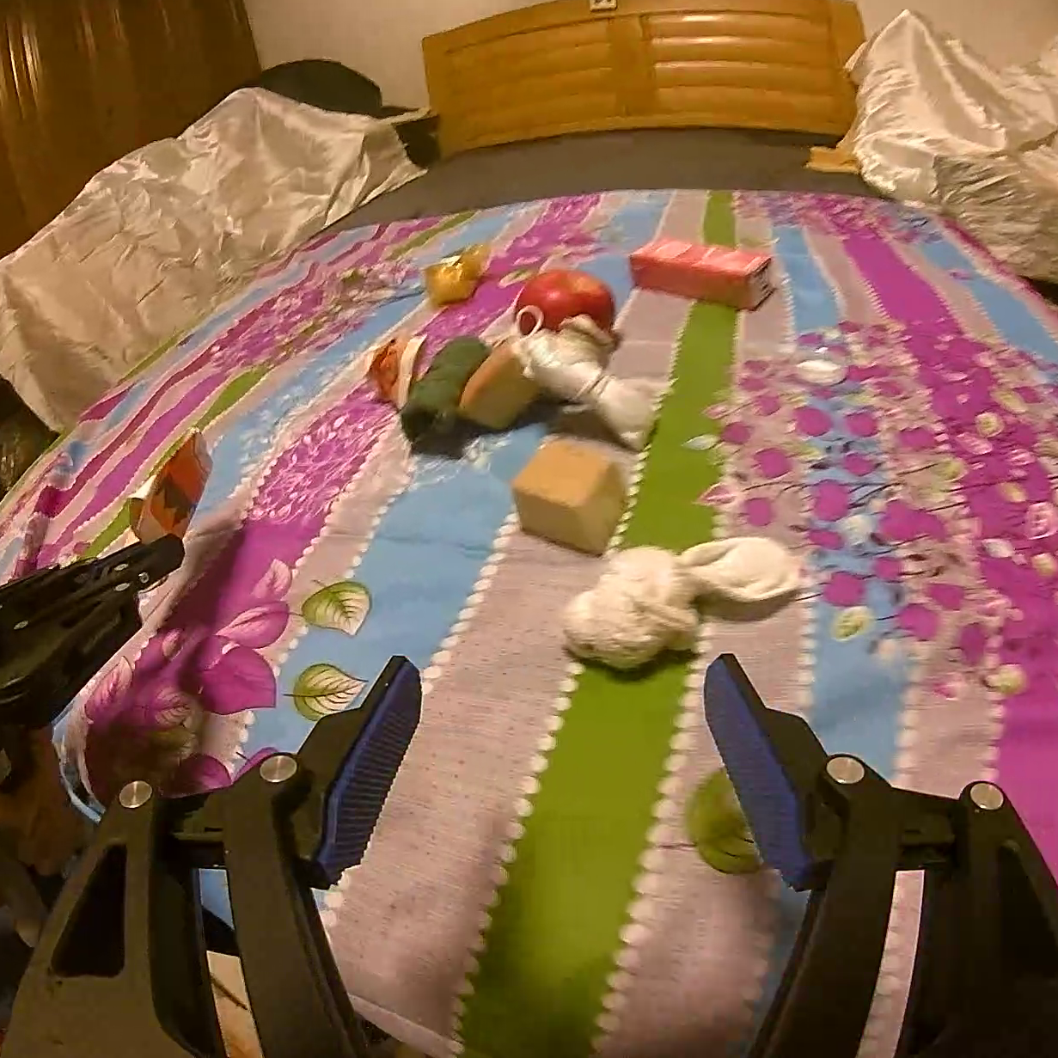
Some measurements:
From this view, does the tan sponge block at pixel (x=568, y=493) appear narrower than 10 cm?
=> Yes.
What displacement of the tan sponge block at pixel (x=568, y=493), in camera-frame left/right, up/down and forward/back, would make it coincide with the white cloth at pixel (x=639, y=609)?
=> Right by 2.5 cm; down by 4.5 cm; back by 5.1 cm.
